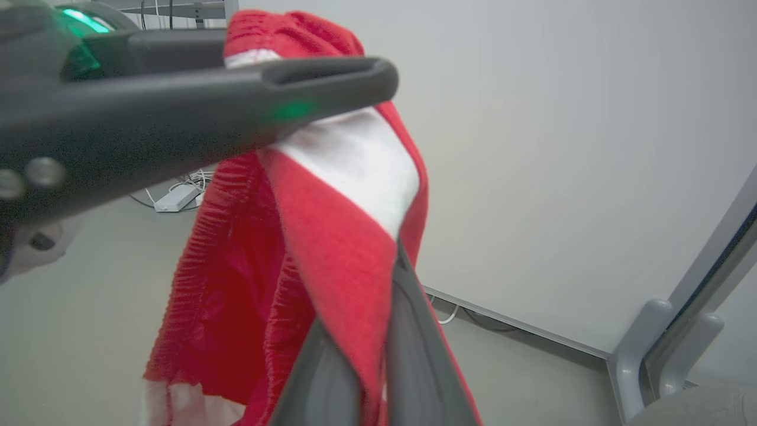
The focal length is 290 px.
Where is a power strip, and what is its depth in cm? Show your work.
Pixel: (177, 199)
Edges: (159, 212), (195, 186)
Span in the image = sqrt((195 - 159)^2 + (212 - 186)^2) = 44 px
Physical span: about 17.5 cm
Distance = focal length * physical span / span in the image = 290 * 17.5 / 44 = 115.3 cm
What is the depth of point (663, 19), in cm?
36.1
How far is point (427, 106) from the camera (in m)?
0.549
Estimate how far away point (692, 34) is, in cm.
35.2
